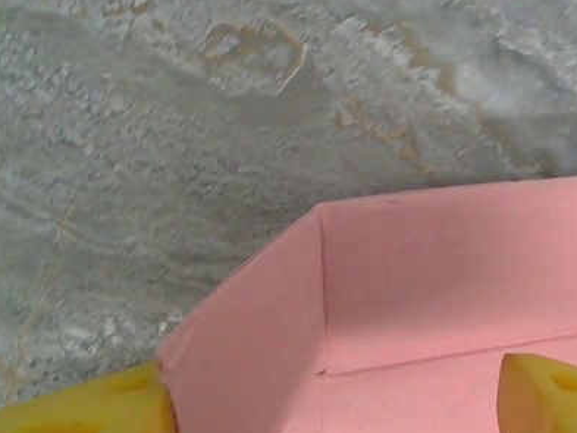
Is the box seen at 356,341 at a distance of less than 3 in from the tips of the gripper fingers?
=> yes
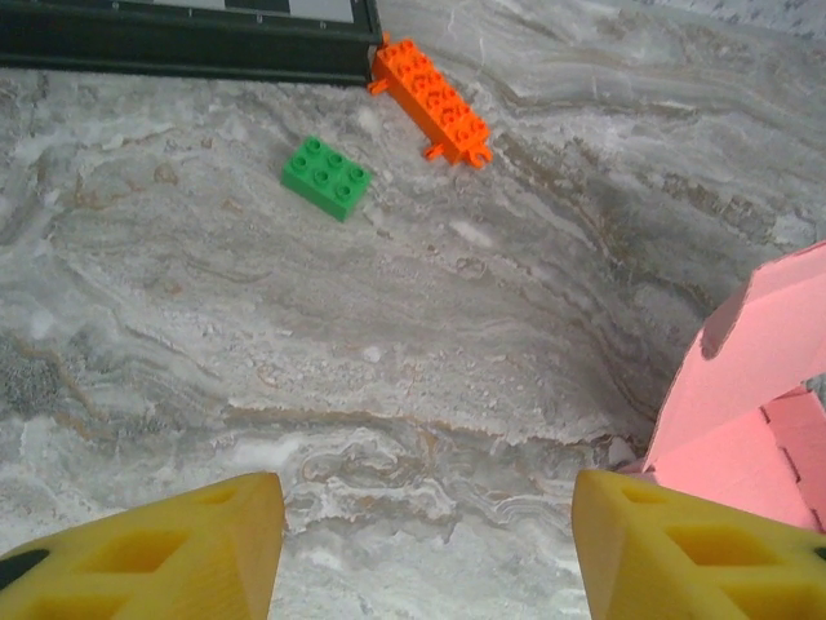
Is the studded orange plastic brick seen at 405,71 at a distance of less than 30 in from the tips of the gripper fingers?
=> yes
